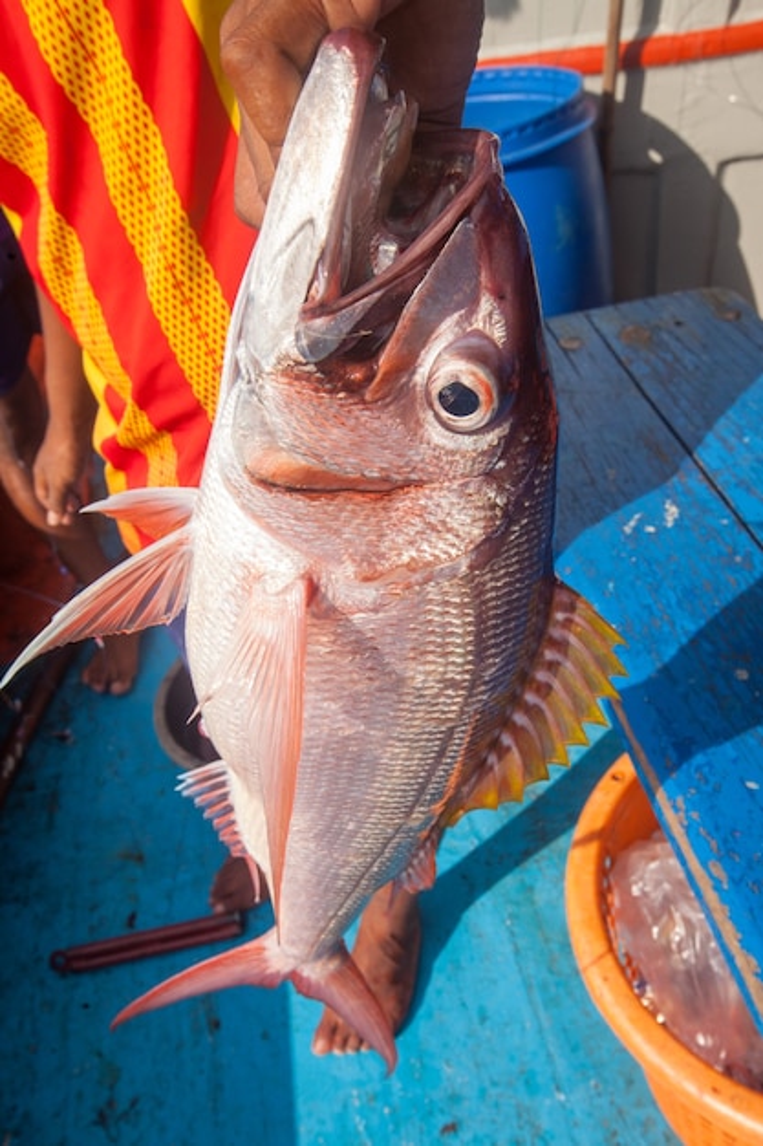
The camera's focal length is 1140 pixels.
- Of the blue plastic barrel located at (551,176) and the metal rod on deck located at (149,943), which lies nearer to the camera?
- the metal rod on deck
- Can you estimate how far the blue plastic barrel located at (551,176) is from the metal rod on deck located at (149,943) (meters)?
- ~1.999 m
